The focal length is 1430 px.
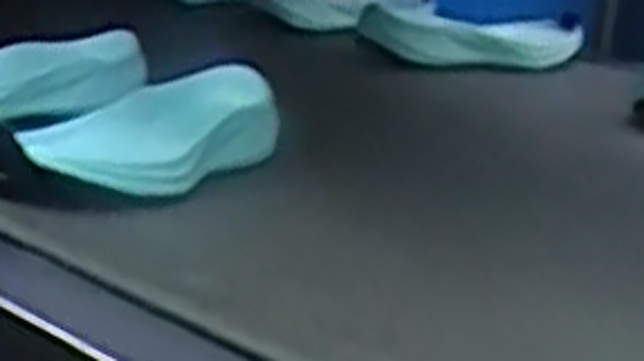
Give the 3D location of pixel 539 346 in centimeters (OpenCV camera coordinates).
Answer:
(7.5, 5.8, 50.7)

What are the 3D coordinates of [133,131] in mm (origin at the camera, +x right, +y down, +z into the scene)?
(-87, -23, 656)

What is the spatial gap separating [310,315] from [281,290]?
1.41 inches

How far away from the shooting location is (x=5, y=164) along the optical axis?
628 millimetres

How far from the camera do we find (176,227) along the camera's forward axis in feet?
2.003

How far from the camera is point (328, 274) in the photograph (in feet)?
1.855

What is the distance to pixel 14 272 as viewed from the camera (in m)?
0.561

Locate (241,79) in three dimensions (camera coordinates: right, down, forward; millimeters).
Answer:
(-40, -50, 717)

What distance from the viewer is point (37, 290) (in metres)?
0.537

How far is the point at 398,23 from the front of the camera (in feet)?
3.456

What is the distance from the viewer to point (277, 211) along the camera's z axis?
644 millimetres

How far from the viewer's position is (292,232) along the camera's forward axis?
61.9 cm

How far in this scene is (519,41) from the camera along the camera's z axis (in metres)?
1.086
